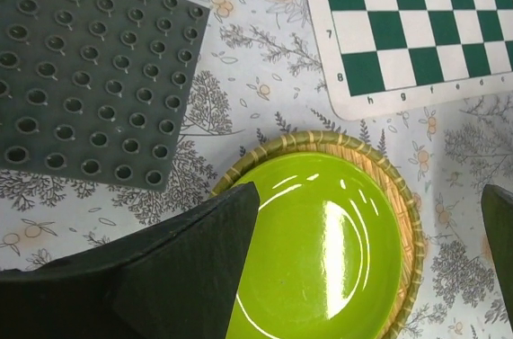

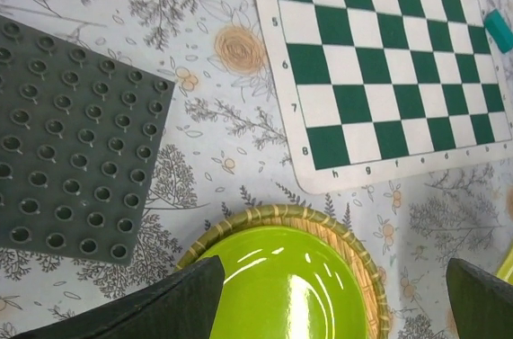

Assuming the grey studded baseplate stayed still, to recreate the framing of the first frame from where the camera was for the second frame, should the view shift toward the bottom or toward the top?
Toward the bottom.

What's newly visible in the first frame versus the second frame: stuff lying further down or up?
Down.

